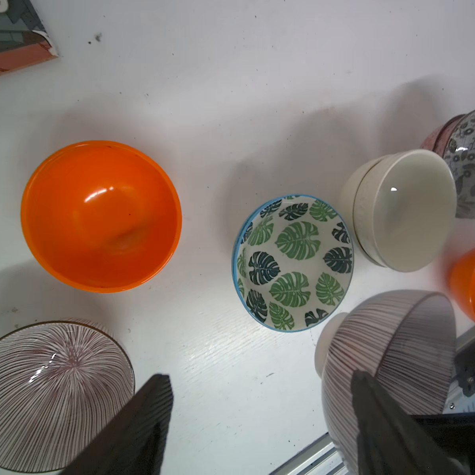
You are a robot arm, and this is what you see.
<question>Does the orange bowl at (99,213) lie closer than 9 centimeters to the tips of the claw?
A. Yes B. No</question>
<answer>B</answer>
